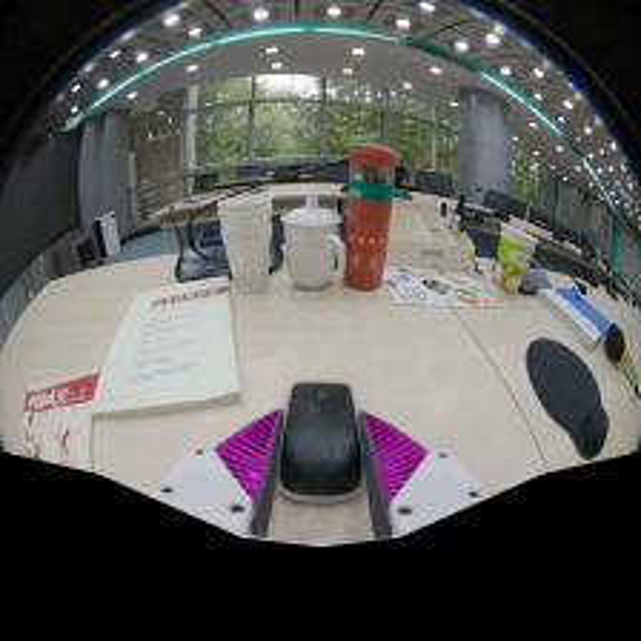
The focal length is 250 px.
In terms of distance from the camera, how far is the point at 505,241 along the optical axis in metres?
0.362

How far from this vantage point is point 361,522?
127 millimetres

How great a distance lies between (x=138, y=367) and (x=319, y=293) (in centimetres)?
27.2

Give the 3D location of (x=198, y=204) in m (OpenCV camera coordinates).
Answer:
(-0.787, -0.743, 1.353)

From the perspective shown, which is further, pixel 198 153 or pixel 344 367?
pixel 198 153

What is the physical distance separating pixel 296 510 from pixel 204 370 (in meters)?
0.157

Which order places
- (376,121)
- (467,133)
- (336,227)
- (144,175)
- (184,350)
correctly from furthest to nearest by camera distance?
(376,121) > (144,175) > (467,133) > (336,227) > (184,350)

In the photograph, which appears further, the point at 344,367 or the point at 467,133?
the point at 467,133

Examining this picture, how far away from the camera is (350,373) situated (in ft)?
0.813

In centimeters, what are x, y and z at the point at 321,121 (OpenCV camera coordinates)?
(2.0, -394.5, 380.7)

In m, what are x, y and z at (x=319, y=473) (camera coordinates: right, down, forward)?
(-0.001, 0.085, 0.120)

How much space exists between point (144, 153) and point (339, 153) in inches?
163.18

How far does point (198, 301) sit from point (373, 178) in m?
0.300

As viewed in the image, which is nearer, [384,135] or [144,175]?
[144,175]

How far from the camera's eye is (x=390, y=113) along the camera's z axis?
3.763 m

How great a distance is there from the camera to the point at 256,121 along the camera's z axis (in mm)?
3580

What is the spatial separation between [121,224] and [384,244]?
5215 mm

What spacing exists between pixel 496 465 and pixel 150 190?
581.7 centimetres

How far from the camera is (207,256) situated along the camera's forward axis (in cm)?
42.6

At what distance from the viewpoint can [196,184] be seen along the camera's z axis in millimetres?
3535

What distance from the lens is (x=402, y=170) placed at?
239.0 centimetres

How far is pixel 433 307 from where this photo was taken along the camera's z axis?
357 millimetres

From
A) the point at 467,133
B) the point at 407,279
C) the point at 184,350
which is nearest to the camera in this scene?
the point at 184,350
